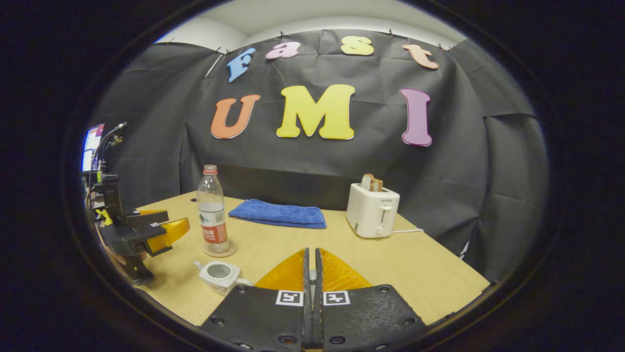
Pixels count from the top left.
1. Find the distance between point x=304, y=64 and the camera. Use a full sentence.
The distance from the camera to point x=304, y=64 comes out to 684mm.
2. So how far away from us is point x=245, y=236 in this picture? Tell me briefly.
The depth of point x=245, y=236 is 406mm.
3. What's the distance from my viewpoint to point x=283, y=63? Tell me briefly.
Along the camera's viewing axis, point x=283, y=63 is 705mm out.
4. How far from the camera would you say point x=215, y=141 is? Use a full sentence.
Seen from the camera, point x=215, y=141 lies at a depth of 784mm.
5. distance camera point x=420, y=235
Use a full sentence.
The distance from the camera to point x=420, y=235 comes out to 413mm.
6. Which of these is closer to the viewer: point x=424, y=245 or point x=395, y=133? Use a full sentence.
Comparing point x=424, y=245 with point x=395, y=133, the nearer to the camera is point x=424, y=245.
